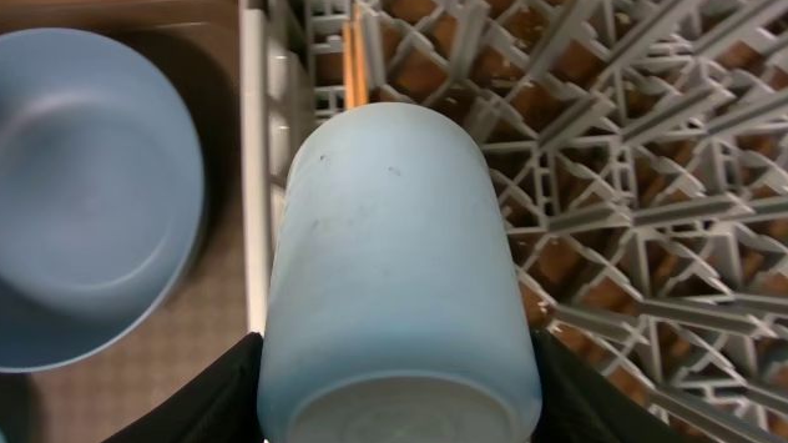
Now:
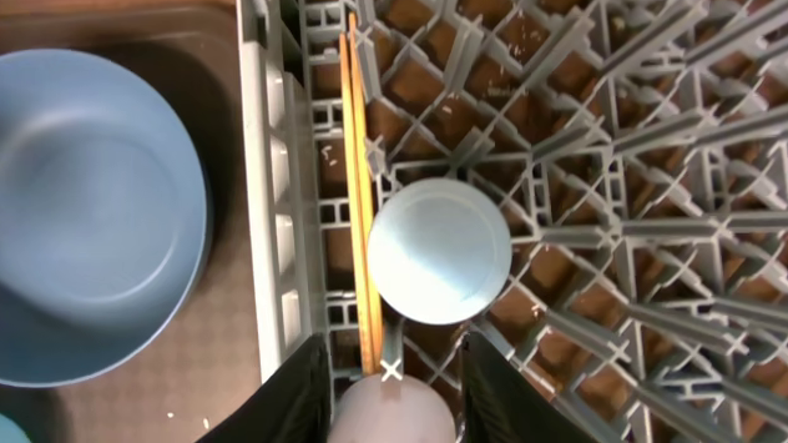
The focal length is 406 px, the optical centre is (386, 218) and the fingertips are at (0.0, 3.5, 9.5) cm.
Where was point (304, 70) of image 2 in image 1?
[308, 57]
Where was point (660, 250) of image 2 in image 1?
[673, 242]
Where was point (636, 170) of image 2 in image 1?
[646, 162]
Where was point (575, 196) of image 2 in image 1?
[583, 185]
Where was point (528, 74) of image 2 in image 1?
[531, 63]
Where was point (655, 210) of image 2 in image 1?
[666, 200]
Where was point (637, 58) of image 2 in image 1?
[643, 46]
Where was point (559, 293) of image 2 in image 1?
[567, 288]
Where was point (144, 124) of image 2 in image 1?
[145, 108]
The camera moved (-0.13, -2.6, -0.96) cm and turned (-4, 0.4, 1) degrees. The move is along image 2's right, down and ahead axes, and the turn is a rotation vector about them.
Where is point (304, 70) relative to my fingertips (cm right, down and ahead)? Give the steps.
Same point in image 1: (308, 57)
Lens distortion: small
With the camera's turn undone = (308, 57) rotated by (4, -0.4, -1) degrees = (299, 24)
Shift in y = 24 - 70 = -46 px
Pixels from centre = 24 - 218 = -194 px
Depth = (focal length * move down - pixels from centre * move ahead) / shift = (406 * (-2.6) - (-194) * (-0.96)) / (-46) = (-1055.6 - 186.24) / (-46) = -1241.84 / (-46) = 27.0 cm
Right of the camera = (x - centre x) * depth / focal length = (304 - 386) * 27.0 / 406 = -5.5 cm
Down from the camera = (y - centre y) * depth / focal length = (70 - 218) * 27.0 / 406 = -9.8 cm
From the fingertips = (right, down, depth) - fingertips = (-5.5, -9.8, 27.0) - (0.0, 3.5, 9.5) = (-5.5, -13.3, 17.5) cm
If I closed now, would that point be between the fingertips? no
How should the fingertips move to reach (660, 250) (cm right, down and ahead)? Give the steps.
Same point in image 1: (673, 242)
Lens distortion: small
With the camera's turn undone = (673, 242) rotated by (4, -0.4, -1) degrees = (669, 209)
Shift in y = 209 - 250 = -41 px
Pixels from centre = 209 - 218 = -9 px
Depth = (focal length * move down - pixels from centre * move ahead) / shift = (406 * (-2.6) - (-9) * (-0.96)) / (-41) = (-1055.6 - 8.64) / (-41) = -1064.24 / (-41) = 26.0 cm
Right of the camera ≈ 17.7 cm
Down from the camera ≈ 2.0 cm
From the fingertips = (right, down, depth) - fingertips = (17.7, 2.0, 26.0) - (0.0, 3.5, 9.5) = (17.7, -1.5, 16.5) cm
If I closed now, would that point be between the fingertips? no
